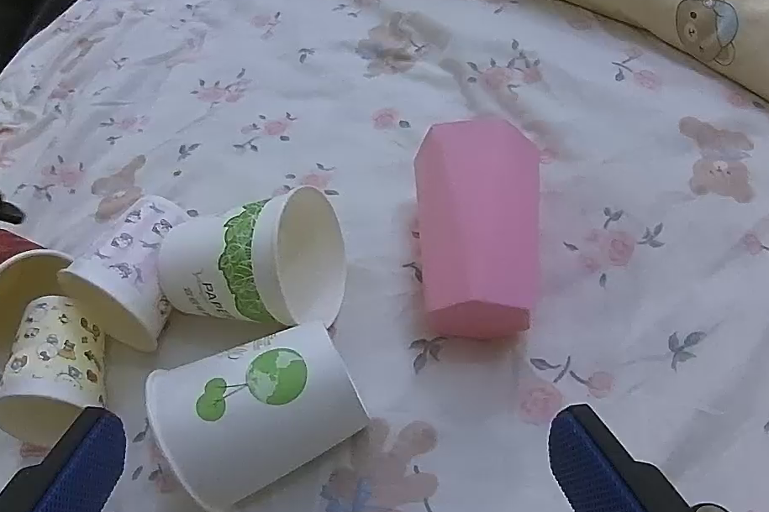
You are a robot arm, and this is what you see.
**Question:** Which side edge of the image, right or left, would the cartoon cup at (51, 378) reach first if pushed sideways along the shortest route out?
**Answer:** left

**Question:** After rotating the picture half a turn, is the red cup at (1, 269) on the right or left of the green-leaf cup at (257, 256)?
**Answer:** right

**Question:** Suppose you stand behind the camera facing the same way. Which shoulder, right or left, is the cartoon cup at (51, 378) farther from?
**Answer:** right

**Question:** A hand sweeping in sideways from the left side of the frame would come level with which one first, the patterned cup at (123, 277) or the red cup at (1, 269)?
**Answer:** the red cup

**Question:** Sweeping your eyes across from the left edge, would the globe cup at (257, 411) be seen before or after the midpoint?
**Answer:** before

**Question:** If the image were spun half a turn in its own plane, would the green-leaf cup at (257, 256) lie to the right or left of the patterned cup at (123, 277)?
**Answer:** left

